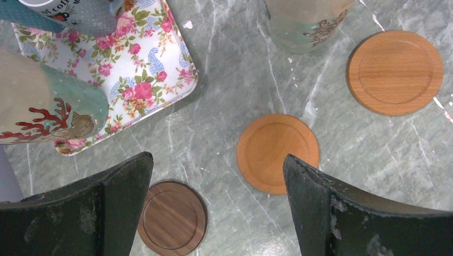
[request] Robot, is the smooth wooden coaster @ (395, 69) under 42 centimetres from your finger tips?
[reply] Yes.
[request] After a 11 centimetres push forward along its pointing axis, is the end effector still shy of the floral tray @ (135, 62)?
[reply] Yes.
[request] Which way must you shift to be aligned with the floral tray: left or right? Tell me briefly.
[reply] Going by the photo, left.
